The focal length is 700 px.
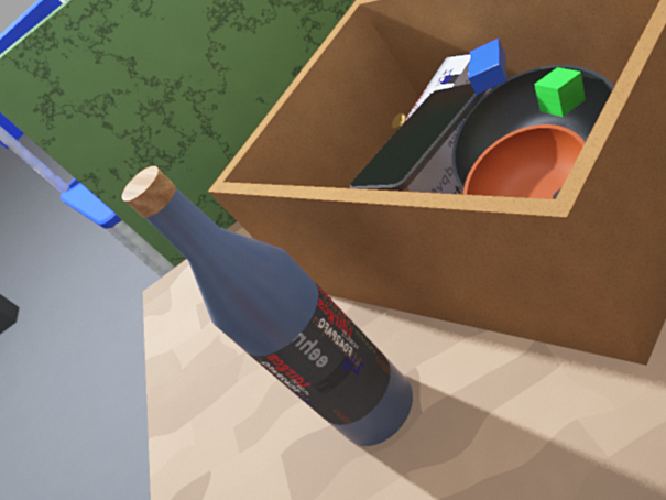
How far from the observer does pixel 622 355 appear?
51.2cm

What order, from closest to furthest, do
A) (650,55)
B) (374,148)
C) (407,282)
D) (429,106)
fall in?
(650,55), (407,282), (429,106), (374,148)

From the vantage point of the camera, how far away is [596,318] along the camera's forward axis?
489 mm

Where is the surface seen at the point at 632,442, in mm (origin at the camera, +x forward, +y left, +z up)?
(475, -208, -133)

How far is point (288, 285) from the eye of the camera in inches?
19.71

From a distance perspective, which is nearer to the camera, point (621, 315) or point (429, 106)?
point (621, 315)

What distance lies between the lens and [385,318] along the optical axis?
694 mm

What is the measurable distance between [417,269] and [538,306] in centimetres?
10.9

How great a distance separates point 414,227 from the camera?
0.525m

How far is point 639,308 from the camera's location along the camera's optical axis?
48.6 cm

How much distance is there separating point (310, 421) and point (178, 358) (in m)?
0.258

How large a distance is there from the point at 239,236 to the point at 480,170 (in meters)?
0.207

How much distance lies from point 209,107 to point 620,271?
77.2cm

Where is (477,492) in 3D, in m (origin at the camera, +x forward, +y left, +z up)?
(0.518, -0.108, -0.182)

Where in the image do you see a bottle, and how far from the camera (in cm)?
(281, 317), 50.0 cm

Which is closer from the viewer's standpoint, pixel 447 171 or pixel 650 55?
pixel 650 55

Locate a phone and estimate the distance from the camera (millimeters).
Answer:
(417, 139), 621 millimeters

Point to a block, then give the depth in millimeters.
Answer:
(488, 66), 605 millimeters

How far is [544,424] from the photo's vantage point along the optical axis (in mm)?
522

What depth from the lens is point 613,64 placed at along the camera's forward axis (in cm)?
66.8
